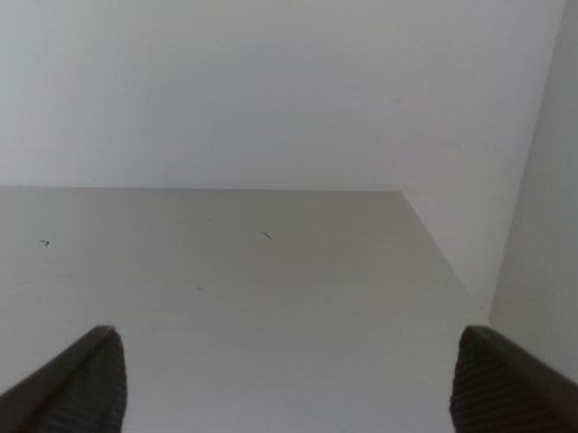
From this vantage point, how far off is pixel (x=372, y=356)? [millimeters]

406 mm from the camera.

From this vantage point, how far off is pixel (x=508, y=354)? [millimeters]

101 mm from the camera.

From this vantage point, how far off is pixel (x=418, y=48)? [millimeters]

605 mm from the camera.

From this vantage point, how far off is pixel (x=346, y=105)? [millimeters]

629 mm from the camera.

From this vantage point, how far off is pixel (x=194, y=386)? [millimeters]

365 mm from the camera.

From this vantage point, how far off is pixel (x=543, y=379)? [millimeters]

92 mm from the camera.

